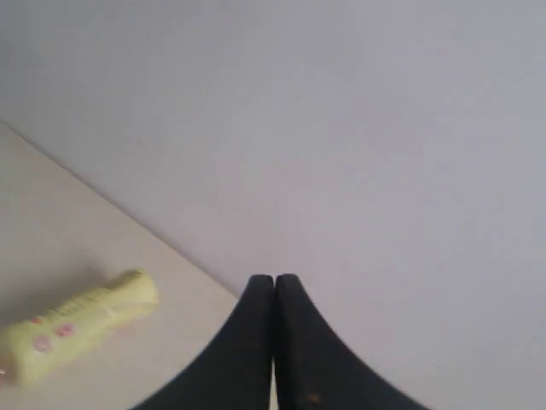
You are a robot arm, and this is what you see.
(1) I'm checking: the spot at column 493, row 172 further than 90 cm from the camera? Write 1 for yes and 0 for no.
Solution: 0
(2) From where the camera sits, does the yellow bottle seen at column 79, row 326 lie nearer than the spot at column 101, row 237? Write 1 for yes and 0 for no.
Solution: 1
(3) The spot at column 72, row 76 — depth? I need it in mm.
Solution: Roughly 636 mm from the viewpoint.
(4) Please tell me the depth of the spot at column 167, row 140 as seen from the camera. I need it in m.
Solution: I'd say 0.601 m.
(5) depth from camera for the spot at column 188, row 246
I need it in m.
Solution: Approximately 0.657 m.
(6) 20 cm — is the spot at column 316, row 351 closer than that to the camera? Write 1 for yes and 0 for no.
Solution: 1
